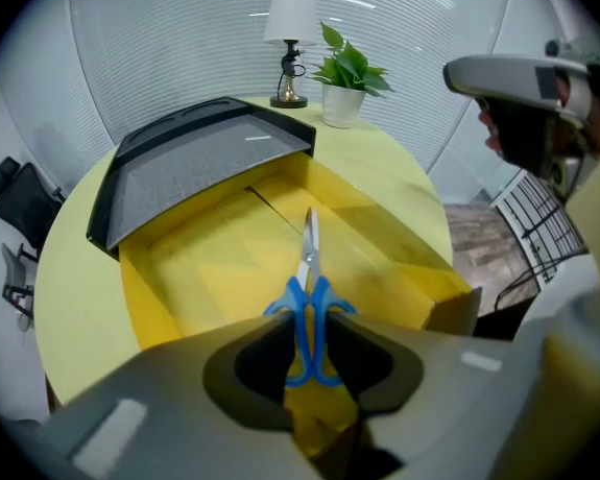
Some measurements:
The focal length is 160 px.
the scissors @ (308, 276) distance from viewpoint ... 0.127 meters
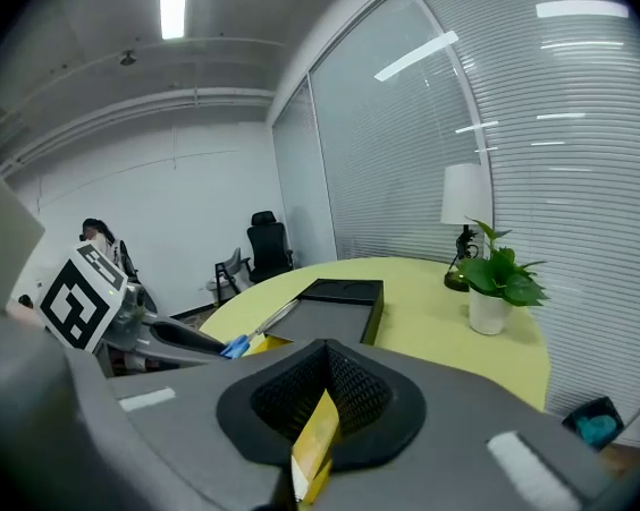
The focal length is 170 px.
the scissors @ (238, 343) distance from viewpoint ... 0.177 meters
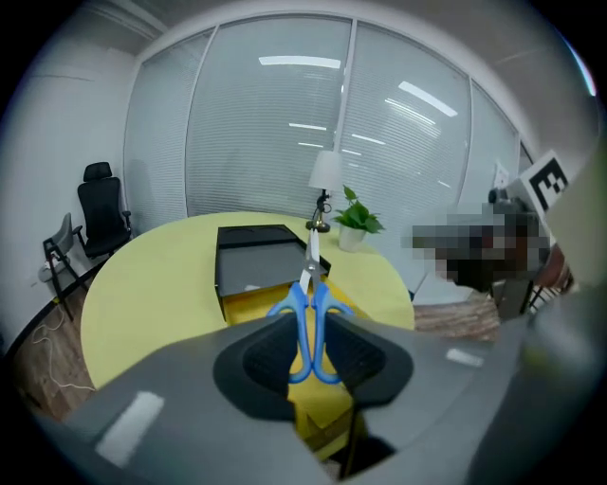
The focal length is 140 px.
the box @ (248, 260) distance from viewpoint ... 0.273 meters
